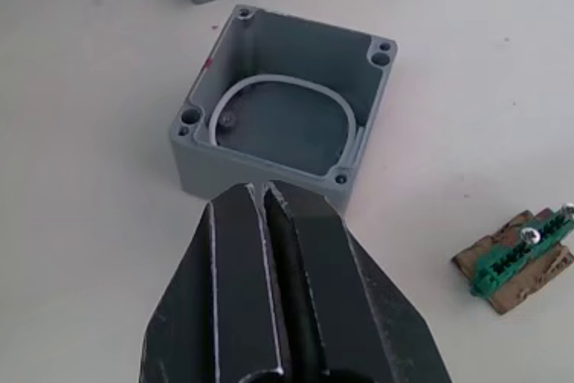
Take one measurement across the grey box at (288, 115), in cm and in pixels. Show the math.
Actual size ≈ 7.1 cm
Edges: (193, 85), (366, 140)
Size in pixels = √((366 - 193)² + (140 - 85)²) = 182 px
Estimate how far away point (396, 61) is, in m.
0.30
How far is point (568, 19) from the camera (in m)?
0.31
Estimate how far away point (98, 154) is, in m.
0.27
